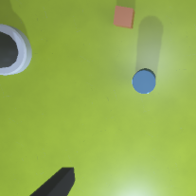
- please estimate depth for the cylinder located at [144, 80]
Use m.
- 0.358 metres.
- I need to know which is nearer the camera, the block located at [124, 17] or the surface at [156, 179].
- The block located at [124, 17].
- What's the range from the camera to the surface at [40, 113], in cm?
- 47.6 centimetres.
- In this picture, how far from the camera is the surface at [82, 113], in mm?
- 454 millimetres.
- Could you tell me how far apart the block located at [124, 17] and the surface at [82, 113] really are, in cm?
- 20.1 centimetres.
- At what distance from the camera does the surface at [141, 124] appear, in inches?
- 16.8 inches.
